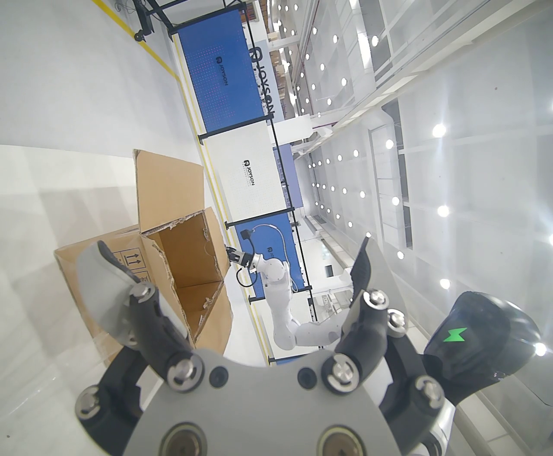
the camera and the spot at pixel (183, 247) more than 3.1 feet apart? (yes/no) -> No
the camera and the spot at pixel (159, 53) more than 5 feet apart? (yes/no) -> Yes
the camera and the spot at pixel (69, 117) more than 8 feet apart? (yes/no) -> No
